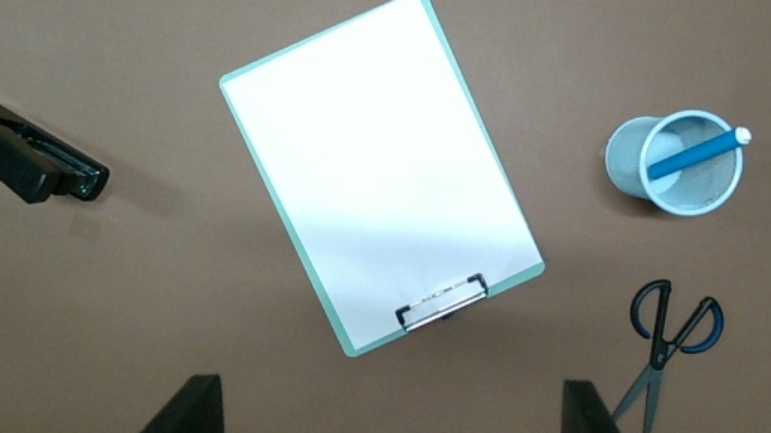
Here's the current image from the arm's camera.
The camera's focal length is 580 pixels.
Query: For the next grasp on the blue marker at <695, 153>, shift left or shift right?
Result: right
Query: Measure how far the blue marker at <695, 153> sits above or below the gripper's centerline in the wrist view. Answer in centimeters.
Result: up 4.7
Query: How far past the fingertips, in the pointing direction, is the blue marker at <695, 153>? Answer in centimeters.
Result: 34.3
